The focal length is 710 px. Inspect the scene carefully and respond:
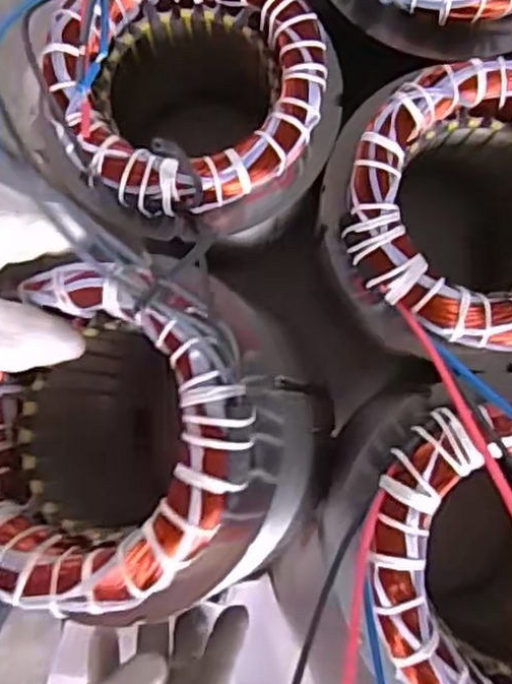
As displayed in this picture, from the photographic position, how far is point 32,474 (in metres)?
0.346

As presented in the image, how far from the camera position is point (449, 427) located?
31.6 centimetres

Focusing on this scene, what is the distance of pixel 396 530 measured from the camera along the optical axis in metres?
0.311

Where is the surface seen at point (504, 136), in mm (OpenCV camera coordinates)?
(129, -108, 356)

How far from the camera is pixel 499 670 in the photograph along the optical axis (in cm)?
34.2

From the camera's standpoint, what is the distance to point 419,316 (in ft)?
1.049

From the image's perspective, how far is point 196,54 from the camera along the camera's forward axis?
0.400 m

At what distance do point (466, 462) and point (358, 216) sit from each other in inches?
4.44

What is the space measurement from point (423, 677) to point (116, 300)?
191 millimetres

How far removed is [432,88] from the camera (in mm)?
316

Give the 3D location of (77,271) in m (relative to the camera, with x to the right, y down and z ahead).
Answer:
(-0.077, -0.033, 0.310)

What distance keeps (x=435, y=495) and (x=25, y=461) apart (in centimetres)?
18.3

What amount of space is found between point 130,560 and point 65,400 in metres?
0.186

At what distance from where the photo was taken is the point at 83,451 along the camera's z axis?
1.487 feet

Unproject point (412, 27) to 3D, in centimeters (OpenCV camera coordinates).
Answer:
(8.7, -17.3, 36.6)

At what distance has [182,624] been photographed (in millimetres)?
405
